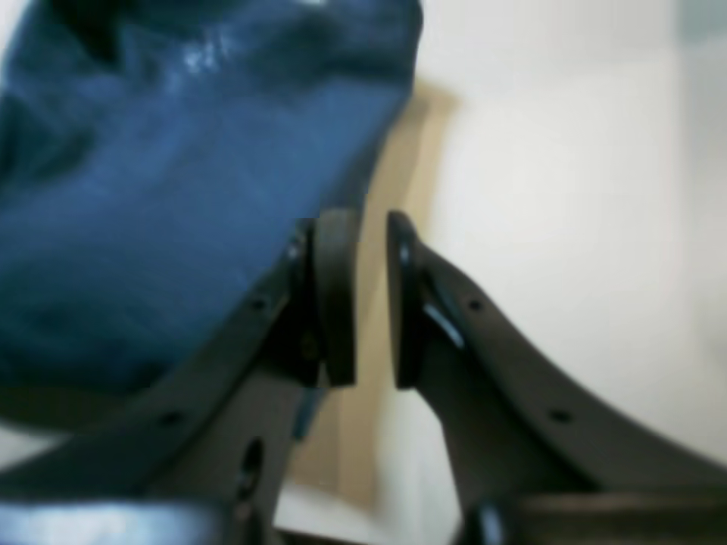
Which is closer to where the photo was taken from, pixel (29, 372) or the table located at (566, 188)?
pixel (29, 372)

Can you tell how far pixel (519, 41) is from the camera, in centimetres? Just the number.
24.9

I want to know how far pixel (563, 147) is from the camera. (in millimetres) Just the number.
229

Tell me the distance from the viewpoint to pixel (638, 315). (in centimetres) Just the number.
20.3

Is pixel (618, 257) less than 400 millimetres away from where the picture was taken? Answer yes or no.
yes

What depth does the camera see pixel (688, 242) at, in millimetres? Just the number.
214

